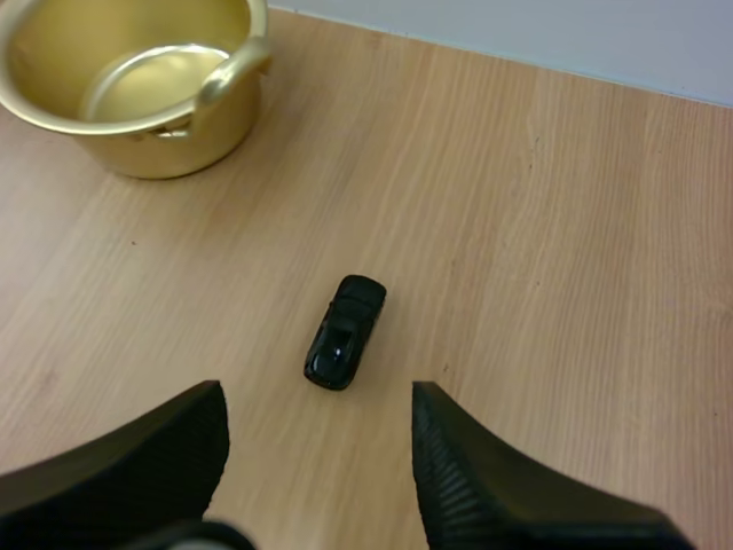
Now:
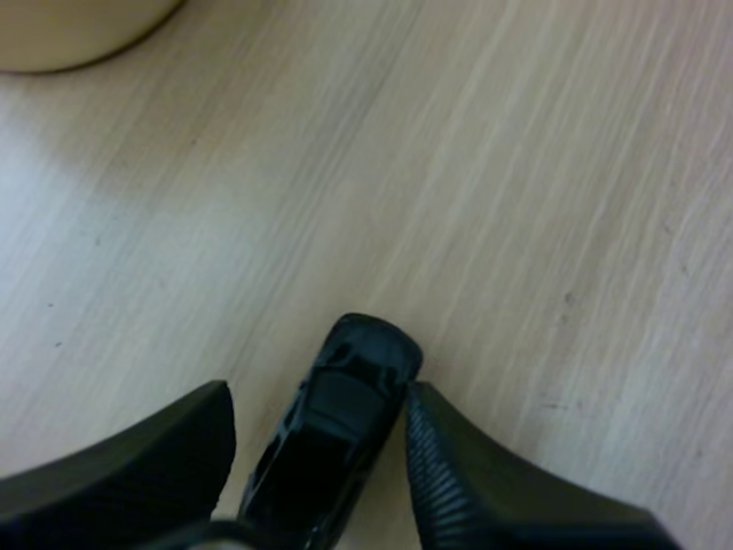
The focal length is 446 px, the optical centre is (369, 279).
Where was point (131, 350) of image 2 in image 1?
[231, 310]
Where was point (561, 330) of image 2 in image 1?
[451, 278]
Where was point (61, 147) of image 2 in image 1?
[181, 214]
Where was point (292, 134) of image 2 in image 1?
[308, 199]
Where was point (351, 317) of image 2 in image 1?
[350, 277]
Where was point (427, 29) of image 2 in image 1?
[371, 146]
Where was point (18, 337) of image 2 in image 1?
[166, 311]
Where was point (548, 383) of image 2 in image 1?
[447, 302]
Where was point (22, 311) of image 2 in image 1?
[167, 298]
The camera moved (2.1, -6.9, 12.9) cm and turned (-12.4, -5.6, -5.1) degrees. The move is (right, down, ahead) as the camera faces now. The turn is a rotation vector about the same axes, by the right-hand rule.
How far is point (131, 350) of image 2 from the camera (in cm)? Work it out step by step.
In image 1: (231, 310)
Lens distortion: small
Corrected for the turn = (231, 310) rotated by (12.4, 5.6, 5.1) degrees = (278, 203)
Parallax in x = 278 - 131 = 147 px
Pixels from centre = 278 - 369 = -91 px
Depth = (focal length * move right - pixels from centre * move ahead) / parallax = (446 * 2.1 - (-91) * 12.9) / 147 = (936.6 - (-1173.9)) / 147 = 2110.5 / 147 = 14.4 cm
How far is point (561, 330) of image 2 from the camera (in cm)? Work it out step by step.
In image 1: (451, 278)
Lens distortion: small
Corrected for the turn = (451, 278) rotated by (12.4, 5.6, 5.1) degrees = (504, 189)
Parallax in y = 189 - 330 = -141 px
Pixels from centre = 189 - 279 = -90 px
Depth = (focal length * move down - pixels from centre * move ahead) / parallax = (446 * (-6.9) - (-90) * 12.9) / (-141) = (-3077.4 - (-1161)) / (-141) = -1916.4 / (-141) = 13.6 cm
